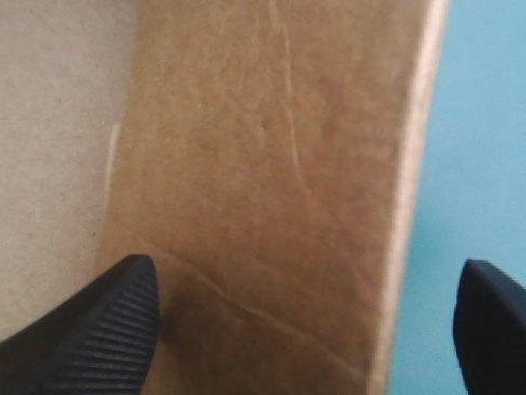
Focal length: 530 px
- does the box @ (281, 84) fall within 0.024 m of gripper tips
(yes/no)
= no
